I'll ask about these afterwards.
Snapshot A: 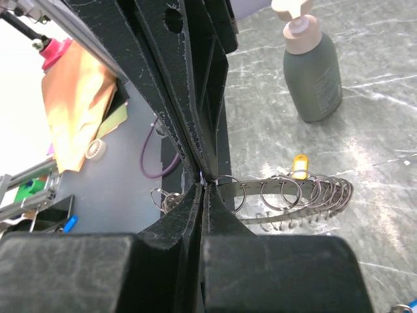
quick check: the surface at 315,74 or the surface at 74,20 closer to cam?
The surface at 315,74.
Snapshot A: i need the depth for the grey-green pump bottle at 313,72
~34.8 centimeters.
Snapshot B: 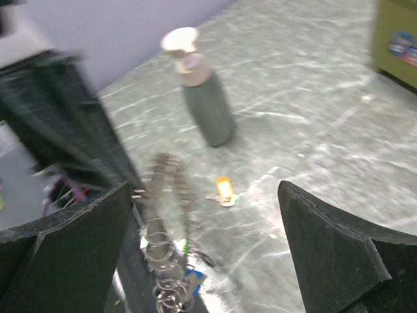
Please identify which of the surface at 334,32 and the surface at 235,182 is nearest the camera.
The surface at 235,182.
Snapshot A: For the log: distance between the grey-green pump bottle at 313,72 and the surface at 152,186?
~38.0 centimeters.
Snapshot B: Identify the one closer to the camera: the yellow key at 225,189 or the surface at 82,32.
The yellow key at 225,189.
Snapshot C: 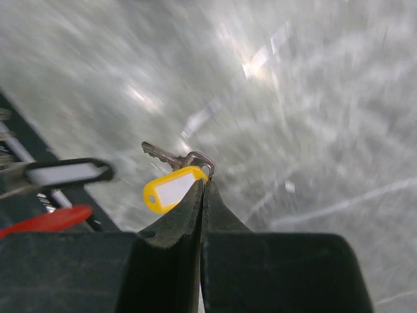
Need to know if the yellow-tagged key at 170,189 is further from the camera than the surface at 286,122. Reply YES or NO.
NO.
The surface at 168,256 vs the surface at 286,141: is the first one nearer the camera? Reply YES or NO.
YES.
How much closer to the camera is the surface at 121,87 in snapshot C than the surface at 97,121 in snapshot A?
55.8 centimeters.
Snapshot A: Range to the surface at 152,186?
~55.0 centimeters.
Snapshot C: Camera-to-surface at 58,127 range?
~23.0 centimeters.
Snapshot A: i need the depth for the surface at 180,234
~7.6 centimeters.
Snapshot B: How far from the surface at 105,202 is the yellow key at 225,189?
~32.7 centimeters.
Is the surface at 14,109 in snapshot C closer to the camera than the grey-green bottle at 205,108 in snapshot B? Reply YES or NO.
YES.
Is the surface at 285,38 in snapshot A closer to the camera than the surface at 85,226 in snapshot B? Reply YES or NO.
NO.
